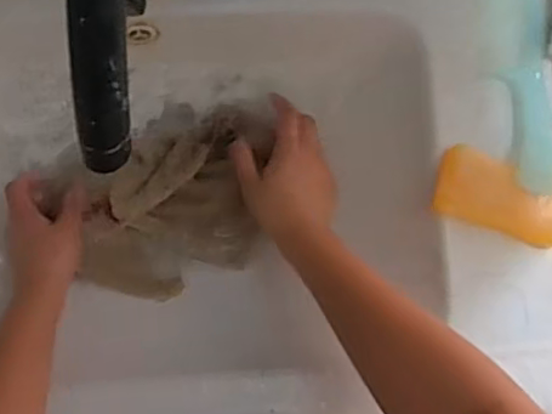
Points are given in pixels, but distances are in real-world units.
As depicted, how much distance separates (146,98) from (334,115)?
0.570 feet

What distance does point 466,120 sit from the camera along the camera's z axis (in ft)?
2.028

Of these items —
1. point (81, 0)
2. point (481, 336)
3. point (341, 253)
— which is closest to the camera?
point (81, 0)

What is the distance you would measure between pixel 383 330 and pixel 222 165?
231 mm

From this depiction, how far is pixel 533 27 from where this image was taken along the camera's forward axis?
2.038 ft

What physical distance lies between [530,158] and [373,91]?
0.454 feet

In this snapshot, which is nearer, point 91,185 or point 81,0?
point 81,0

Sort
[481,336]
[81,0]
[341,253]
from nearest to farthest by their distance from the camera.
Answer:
1. [81,0]
2. [341,253]
3. [481,336]

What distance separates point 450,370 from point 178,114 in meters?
0.329

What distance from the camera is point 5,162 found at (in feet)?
1.965

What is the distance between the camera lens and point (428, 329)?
18.52 inches

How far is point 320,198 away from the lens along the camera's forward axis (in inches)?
23.88

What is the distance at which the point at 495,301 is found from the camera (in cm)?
61.0

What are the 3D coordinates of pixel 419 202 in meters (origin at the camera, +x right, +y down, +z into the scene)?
(0.116, -0.005, 0.617)

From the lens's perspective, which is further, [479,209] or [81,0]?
[479,209]

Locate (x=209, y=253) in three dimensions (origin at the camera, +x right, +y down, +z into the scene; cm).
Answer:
(-6.2, 4.2, 65.1)

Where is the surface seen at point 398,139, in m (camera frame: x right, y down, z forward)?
(0.105, -0.060, 0.643)

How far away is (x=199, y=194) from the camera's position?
64.2cm

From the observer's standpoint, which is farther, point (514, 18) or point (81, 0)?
point (514, 18)

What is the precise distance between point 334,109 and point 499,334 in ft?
0.766

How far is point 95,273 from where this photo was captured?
625 millimetres

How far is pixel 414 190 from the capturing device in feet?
2.053

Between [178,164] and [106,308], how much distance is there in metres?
0.146
